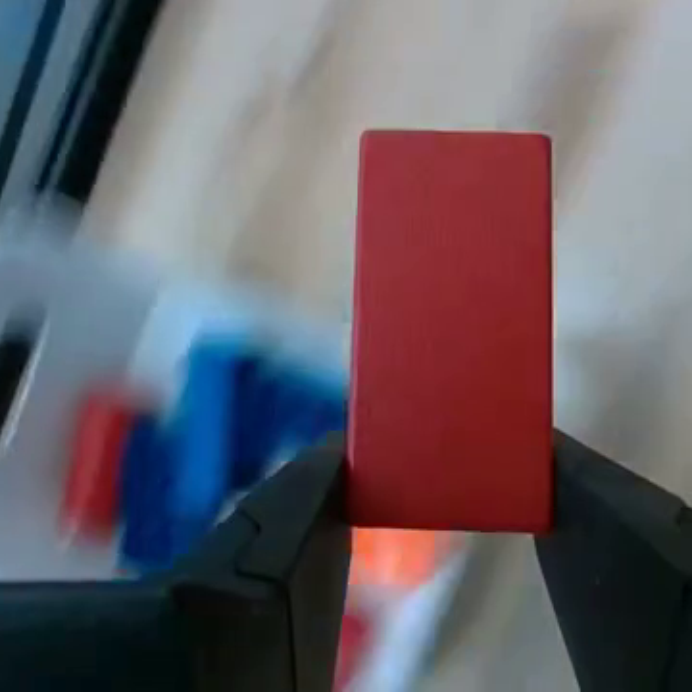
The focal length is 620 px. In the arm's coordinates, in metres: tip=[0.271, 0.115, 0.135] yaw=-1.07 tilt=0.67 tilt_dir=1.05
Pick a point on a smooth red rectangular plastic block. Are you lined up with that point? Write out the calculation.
Smooth red rectangular plastic block: at (452, 329)
Where the gripper would land, going straight down: (436, 460)
Error right in the picture ≈ 0.010 m
Error up in the picture ≈ 0.017 m
Picture right, in the arm's axes = (cos(yaw), sin(yaw)) = (cos(-1.07), sin(-1.07)) = (0.480, -0.877)
Picture up, in the arm's axes = (-sin(yaw), cos(yaw)) = (0.877, 0.480)
Move = error right × picture right + error up × picture up = 0.010 × (0.480, -0.877) + 0.017 × (0.877, 0.480) = (0.020, -0.001) m
Target = tip + move = (0.271, 0.115) + (0.020, -0.001) = (0.291, 0.114) m
Length of the move = √(0.020² + (-0.001)²) = 0.02002 m
Lined up (within 0.02 m)? 0.02002 ≥ 0.02, so no
